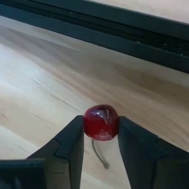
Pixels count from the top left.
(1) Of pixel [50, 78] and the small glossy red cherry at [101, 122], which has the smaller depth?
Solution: The small glossy red cherry at [101, 122]
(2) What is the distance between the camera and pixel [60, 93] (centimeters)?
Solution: ~13 centimeters
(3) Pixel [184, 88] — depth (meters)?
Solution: ~0.10 meters
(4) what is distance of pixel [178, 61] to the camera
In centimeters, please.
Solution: ~9 centimeters
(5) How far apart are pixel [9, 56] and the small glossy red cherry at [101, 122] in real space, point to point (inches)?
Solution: ~4 inches
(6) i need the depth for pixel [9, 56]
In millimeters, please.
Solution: ~145 millimeters
